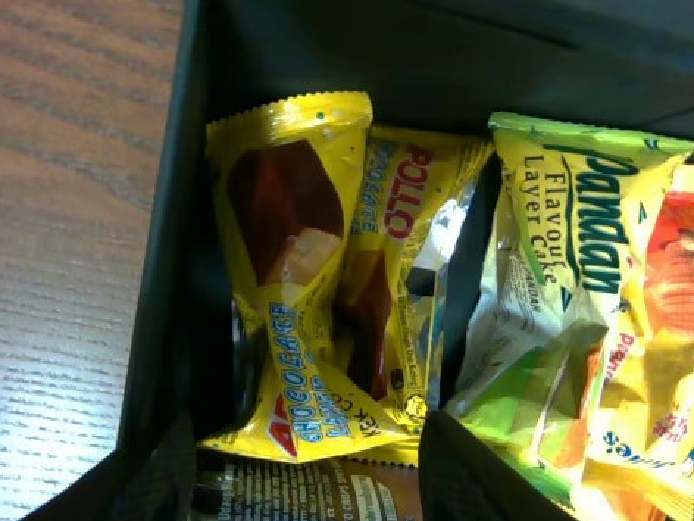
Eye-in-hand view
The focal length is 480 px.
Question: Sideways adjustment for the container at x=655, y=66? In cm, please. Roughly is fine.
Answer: Right: 8 cm

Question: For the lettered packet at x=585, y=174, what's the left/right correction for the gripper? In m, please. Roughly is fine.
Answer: Right: 0.08 m

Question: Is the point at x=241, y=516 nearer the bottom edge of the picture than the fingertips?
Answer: Yes

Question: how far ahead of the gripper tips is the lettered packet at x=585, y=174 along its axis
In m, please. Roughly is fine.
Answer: 0.06 m

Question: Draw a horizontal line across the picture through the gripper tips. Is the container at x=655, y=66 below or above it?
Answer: Above

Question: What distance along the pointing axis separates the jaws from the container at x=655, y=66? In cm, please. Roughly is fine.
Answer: 4 cm

